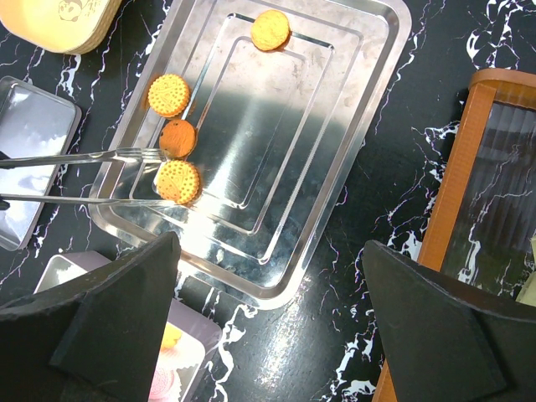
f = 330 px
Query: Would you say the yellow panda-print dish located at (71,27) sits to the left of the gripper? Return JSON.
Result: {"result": true}
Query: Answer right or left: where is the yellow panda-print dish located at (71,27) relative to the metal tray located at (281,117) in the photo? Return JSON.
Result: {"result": "left"}
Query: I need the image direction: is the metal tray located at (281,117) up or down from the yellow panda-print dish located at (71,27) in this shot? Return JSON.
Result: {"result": "down"}
